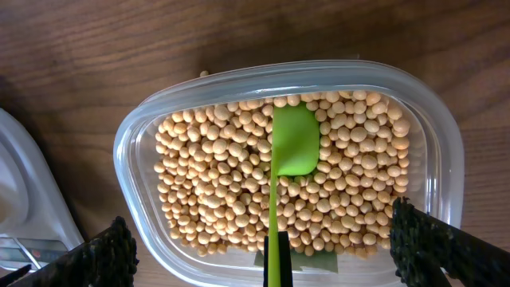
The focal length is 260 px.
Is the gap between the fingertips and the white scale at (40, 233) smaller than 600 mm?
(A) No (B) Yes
B
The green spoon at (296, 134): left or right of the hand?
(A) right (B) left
A
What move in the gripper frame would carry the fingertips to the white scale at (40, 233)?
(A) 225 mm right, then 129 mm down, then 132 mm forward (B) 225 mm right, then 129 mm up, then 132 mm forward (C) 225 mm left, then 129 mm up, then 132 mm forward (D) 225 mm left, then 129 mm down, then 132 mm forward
D
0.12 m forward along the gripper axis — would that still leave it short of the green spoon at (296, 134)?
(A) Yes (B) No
B
